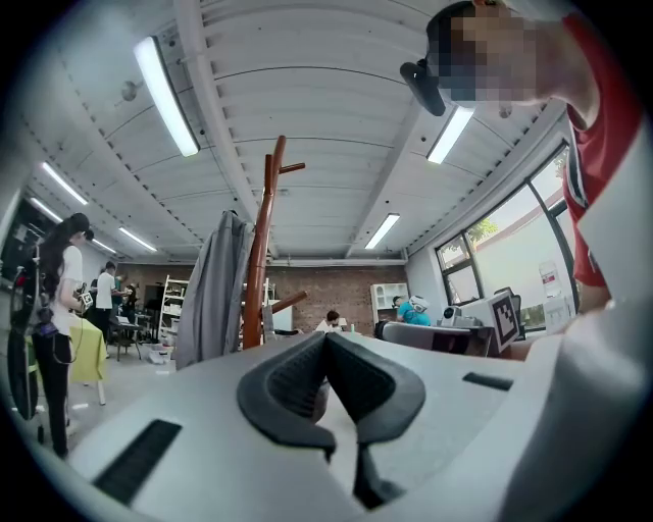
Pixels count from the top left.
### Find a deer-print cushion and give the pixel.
No deer-print cushion in view, so I can't say.

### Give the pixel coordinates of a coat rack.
260,254

